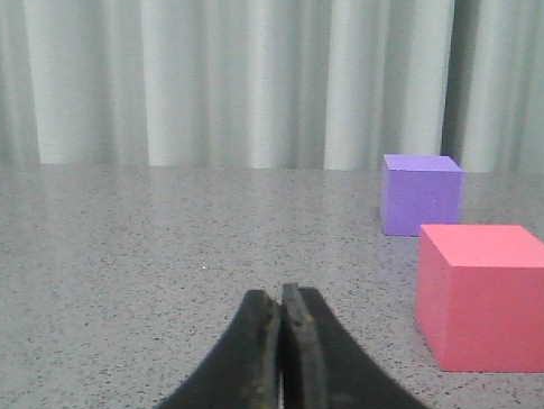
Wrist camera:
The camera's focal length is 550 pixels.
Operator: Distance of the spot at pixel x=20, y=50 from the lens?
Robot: 706 mm
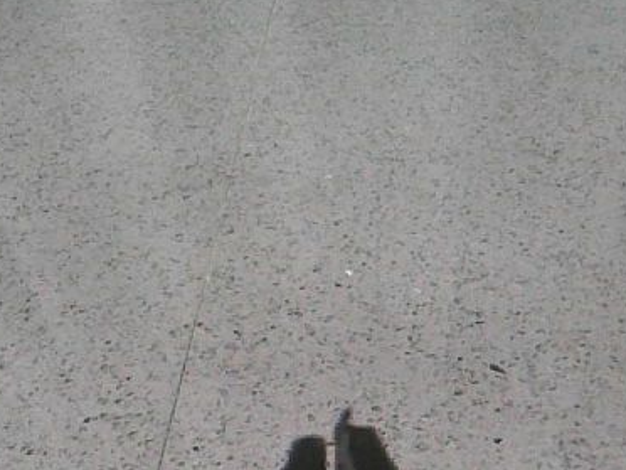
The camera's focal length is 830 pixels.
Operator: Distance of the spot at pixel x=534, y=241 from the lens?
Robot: 373 mm
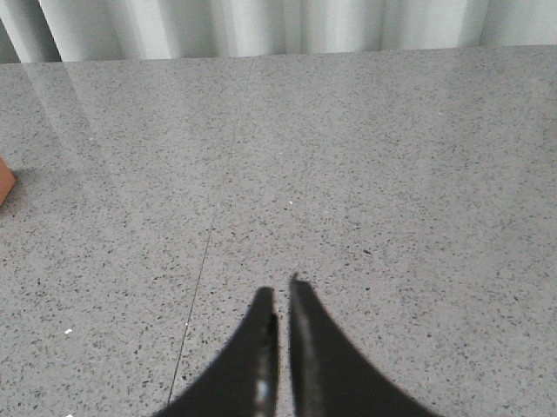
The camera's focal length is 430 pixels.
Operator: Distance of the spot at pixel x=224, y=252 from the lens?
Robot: 328 mm
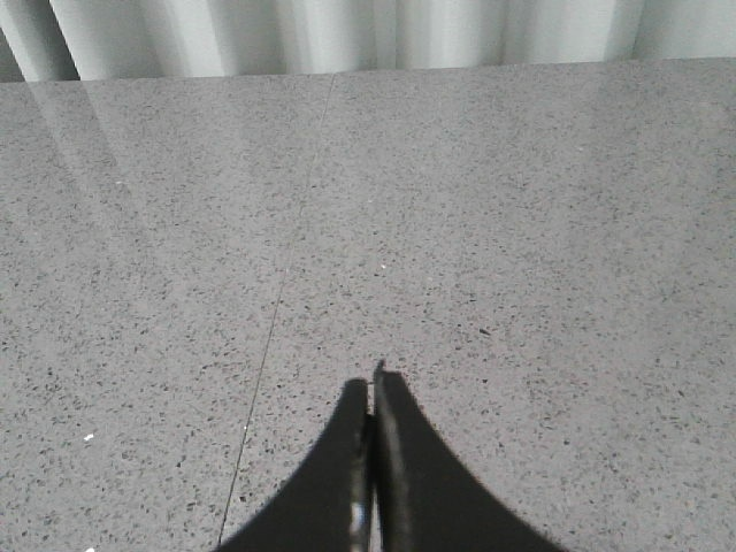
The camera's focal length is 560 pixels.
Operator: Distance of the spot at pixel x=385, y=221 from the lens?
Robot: 401 mm
